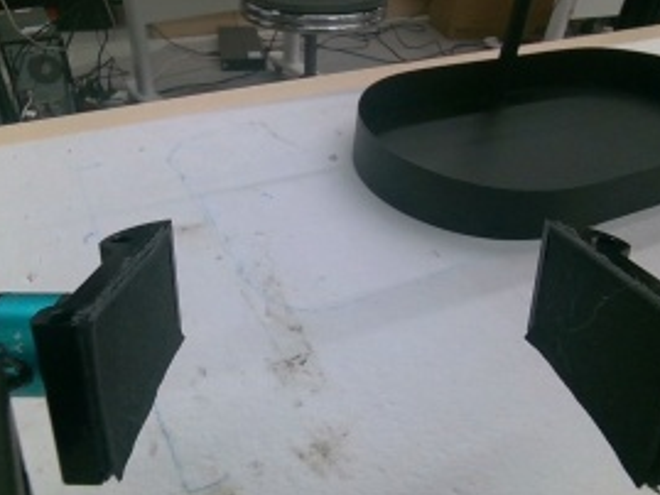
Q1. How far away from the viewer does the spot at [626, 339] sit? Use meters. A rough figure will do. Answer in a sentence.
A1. The photo places the spot at [626, 339] at a depth of 0.08 metres.

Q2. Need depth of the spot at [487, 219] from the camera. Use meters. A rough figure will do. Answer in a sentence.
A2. From the lens, the spot at [487, 219] is about 0.28 metres away.

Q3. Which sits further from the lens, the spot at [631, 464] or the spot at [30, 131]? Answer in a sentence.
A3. Comparing the spot at [631, 464] and the spot at [30, 131], the more distant object is the spot at [30, 131].

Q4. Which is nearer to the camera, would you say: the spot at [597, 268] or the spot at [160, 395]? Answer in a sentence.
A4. In the depth comparison of the spot at [597, 268] and the spot at [160, 395], the closer one is the spot at [597, 268].

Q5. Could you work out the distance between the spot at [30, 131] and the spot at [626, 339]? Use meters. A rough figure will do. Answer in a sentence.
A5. The spot at [30, 131] and the spot at [626, 339] are 0.38 metres apart.

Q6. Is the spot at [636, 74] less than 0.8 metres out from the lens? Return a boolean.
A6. true

